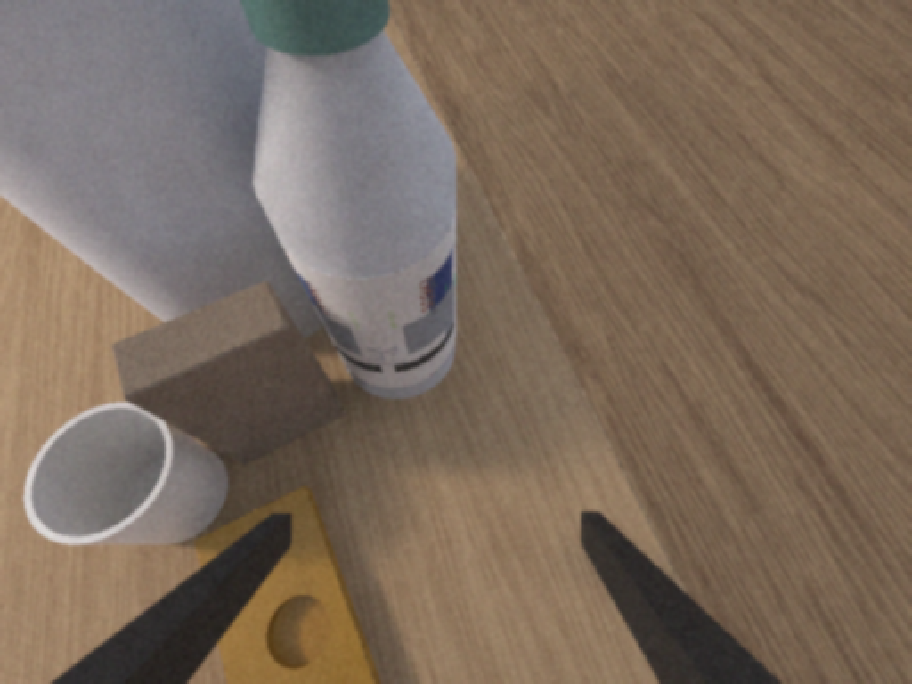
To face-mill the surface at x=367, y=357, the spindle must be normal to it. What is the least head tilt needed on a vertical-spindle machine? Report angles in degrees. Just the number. 90
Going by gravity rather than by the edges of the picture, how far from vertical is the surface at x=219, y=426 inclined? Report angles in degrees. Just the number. 0
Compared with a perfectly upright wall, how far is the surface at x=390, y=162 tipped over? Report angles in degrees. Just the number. 26
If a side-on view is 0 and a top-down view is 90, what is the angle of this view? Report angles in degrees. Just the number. 63
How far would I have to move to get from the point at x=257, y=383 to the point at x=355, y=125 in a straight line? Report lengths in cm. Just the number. 10
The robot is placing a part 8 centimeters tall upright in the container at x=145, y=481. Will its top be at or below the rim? no
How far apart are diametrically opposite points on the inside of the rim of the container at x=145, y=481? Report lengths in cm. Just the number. 4
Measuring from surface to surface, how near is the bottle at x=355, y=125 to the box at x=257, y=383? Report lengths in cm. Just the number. 1
